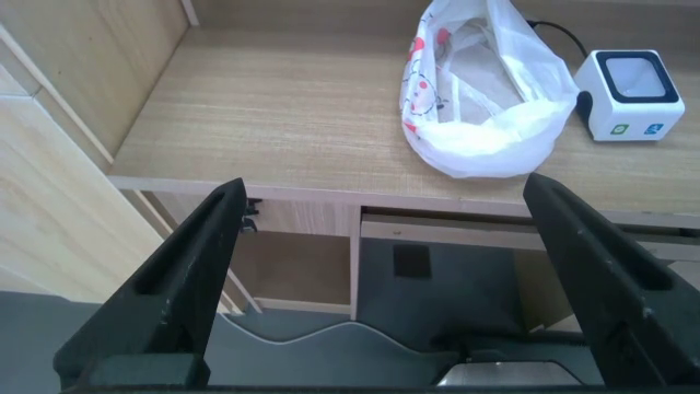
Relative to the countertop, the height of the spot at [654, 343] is 0.280 m.
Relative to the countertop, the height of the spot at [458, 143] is 0.054 m.
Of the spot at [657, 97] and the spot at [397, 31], the spot at [657, 97] is higher.
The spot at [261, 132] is 0.000 m above the countertop.
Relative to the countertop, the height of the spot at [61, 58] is 0.117 m.
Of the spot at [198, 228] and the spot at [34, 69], the spot at [34, 69] is lower.
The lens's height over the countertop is 0.354 m.
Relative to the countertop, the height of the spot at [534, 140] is 0.065 m.
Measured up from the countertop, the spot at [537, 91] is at 0.020 m.
